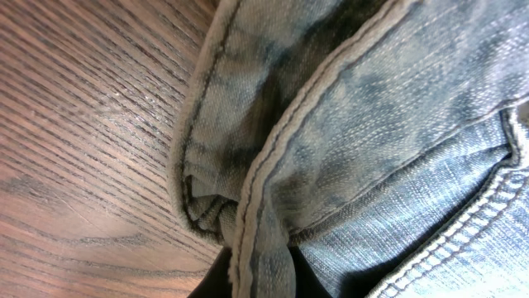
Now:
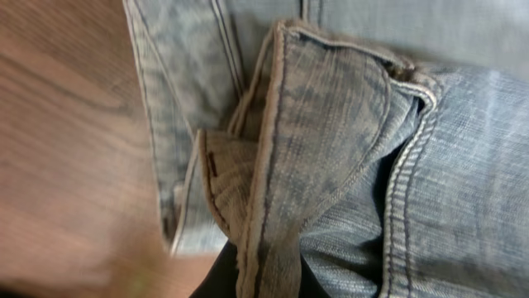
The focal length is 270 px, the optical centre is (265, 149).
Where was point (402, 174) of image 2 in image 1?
out of view
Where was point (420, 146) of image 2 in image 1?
out of view
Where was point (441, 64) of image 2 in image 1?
out of view
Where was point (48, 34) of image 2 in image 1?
out of view
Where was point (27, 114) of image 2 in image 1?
out of view
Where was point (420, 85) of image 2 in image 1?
out of view
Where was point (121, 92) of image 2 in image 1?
[12, 156]
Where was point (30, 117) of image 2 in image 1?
out of view
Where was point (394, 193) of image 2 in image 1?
out of view
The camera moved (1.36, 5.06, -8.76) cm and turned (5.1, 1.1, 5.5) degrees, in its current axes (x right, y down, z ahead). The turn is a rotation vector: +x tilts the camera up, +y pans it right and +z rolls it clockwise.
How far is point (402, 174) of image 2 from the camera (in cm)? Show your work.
Match in image 1: out of view, so can't triangulate
Depth ≈ 17.9 cm
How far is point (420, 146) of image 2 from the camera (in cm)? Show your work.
Match in image 1: out of view, so can't triangulate
Depth ≈ 17.7 cm
